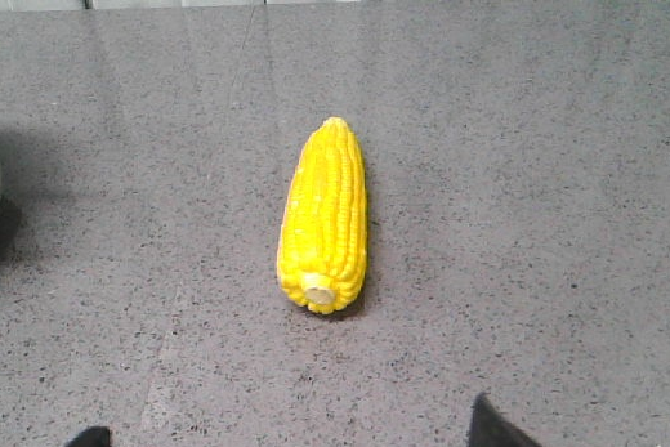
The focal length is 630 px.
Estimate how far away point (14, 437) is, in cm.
32.8
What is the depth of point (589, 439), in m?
0.306
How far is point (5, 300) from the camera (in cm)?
39.7
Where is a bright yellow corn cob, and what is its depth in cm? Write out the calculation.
Location: (324, 238)
Opposite edges: (284, 215), (366, 215)
Size in the image = 366 − 284 = 82 px
Physical size ≈ 5.0 cm
Depth = focal length × physical size ÷ size in the image = 630 × 5.0 ÷ 82 = 38.4 cm
